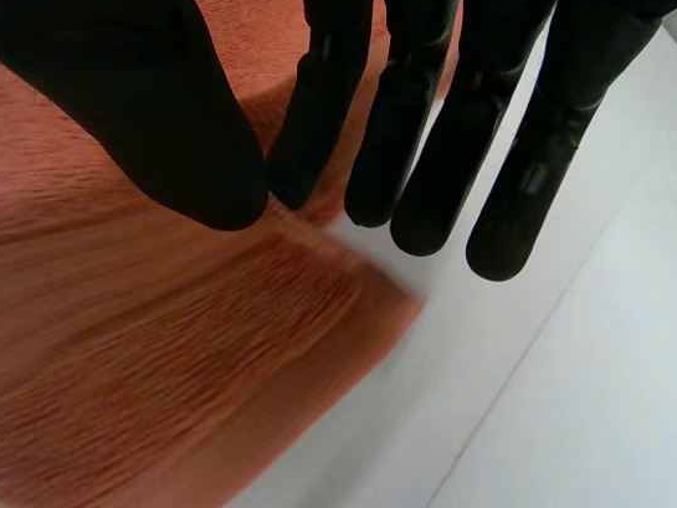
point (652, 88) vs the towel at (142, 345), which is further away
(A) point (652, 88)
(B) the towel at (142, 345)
A
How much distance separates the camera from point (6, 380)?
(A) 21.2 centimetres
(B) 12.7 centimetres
B
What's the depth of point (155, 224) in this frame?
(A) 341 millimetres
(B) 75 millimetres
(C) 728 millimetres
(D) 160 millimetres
D
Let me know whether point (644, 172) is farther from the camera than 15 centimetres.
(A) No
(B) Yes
B
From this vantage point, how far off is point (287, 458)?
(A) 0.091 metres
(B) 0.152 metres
B
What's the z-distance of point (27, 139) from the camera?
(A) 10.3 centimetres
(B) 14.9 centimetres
B
